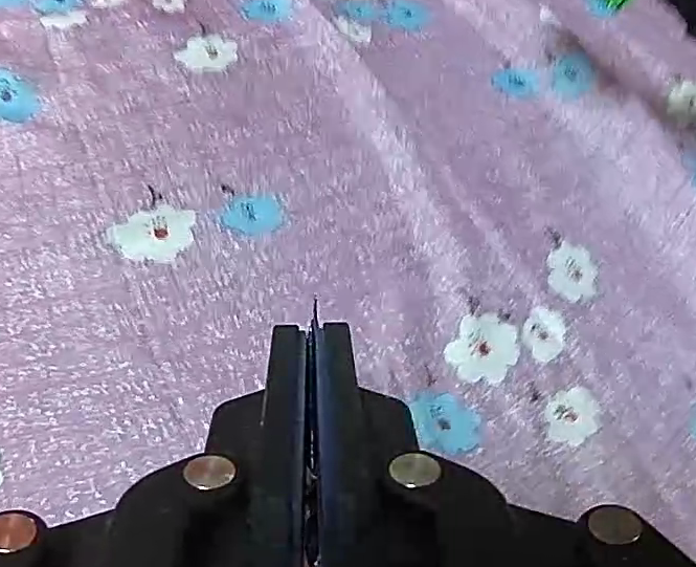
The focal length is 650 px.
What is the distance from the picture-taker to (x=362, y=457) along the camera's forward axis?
0.088 m

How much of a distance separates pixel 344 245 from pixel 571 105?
140mm

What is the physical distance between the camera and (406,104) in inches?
9.76

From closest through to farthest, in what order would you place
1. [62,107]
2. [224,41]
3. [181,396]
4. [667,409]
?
1. [181,396]
2. [667,409]
3. [62,107]
4. [224,41]

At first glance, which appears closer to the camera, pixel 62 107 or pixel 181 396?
pixel 181 396

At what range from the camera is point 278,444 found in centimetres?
9.0

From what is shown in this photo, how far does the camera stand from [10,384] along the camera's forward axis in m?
0.150

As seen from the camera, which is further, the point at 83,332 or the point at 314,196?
the point at 314,196

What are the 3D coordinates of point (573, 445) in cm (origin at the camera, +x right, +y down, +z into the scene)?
(6.5, 4.8, 17.5)

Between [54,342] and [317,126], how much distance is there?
4.83 inches

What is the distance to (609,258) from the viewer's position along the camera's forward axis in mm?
222

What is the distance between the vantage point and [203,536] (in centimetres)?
7.4

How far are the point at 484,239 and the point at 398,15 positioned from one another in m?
0.132

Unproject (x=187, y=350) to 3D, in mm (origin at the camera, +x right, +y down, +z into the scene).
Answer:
(-42, 19, 169)

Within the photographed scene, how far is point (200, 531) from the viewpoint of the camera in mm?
74

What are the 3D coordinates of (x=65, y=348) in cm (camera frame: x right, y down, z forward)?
(-7.4, 1.9, 16.0)

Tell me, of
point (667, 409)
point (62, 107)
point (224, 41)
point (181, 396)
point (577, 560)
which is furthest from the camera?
point (224, 41)

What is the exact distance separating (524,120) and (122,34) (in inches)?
6.75

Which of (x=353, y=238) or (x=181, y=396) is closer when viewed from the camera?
(x=181, y=396)

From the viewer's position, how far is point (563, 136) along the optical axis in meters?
0.258

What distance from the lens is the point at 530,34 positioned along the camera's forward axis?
285 millimetres

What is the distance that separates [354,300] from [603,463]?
0.292 ft

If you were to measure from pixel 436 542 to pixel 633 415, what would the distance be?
0.138m
